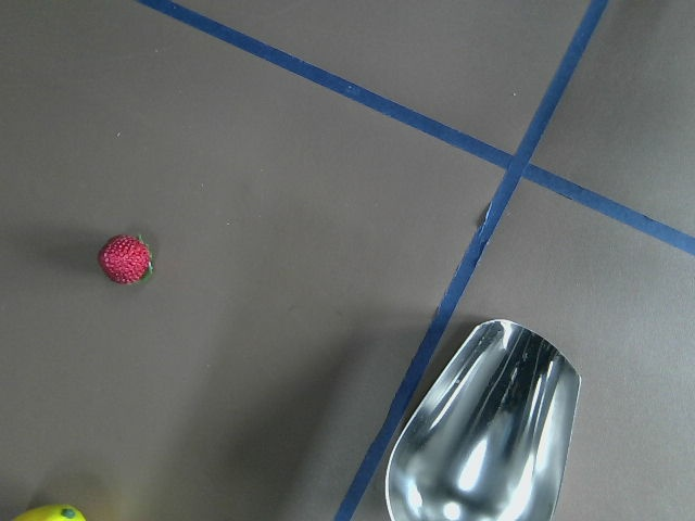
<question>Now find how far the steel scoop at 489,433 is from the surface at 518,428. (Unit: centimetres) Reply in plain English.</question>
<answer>Measured in 3D, the distance from the surface at 518,428 to the steel scoop at 489,433 is 1.8 centimeters.</answer>
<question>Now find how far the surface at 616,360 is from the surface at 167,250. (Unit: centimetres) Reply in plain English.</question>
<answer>The direct distance between the surface at 167,250 and the surface at 616,360 works out to 30.2 centimeters.</answer>
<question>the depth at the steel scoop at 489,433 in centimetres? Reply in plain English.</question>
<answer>The depth at the steel scoop at 489,433 is 30.1 centimeters.</answer>
